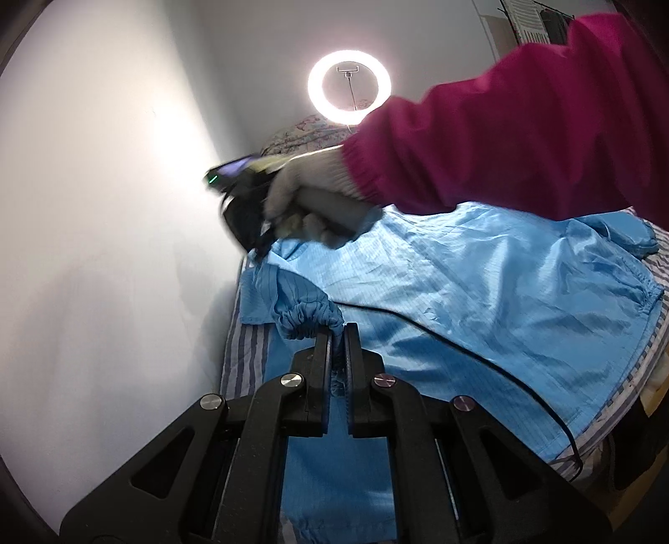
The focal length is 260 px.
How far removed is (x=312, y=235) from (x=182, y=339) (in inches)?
10.03

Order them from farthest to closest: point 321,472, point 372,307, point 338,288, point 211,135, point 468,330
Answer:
point 211,135, point 338,288, point 372,307, point 468,330, point 321,472

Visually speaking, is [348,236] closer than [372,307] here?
Yes

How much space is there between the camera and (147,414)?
0.614ft

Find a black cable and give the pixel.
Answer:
(481, 360)

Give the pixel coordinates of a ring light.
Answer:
(349, 87)

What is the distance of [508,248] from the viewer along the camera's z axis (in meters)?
0.34

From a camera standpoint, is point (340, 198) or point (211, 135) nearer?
point (340, 198)

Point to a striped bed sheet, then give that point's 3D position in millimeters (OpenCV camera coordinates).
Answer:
[238,352], at (-147, 133, 356)

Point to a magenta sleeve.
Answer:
(502, 142)

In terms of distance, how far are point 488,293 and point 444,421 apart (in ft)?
0.94

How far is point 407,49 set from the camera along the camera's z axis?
4.165ft

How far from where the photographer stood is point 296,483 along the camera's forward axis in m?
0.17

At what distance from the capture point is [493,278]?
0.30 meters

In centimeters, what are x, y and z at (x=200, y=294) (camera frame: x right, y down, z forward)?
(-24.1, 5.4, 41.3)

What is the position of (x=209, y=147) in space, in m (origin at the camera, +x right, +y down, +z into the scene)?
(-0.393, -0.365, 0.671)

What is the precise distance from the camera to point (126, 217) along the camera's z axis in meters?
0.27

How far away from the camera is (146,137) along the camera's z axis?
1.124ft

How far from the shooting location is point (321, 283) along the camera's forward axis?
44.0 cm

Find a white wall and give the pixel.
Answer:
[105, 209]

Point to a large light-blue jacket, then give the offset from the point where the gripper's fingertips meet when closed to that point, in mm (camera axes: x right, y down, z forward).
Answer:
(481, 293), offset (191, 3, 166)

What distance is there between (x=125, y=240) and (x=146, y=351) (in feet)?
0.48

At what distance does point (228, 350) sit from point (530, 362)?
409 millimetres
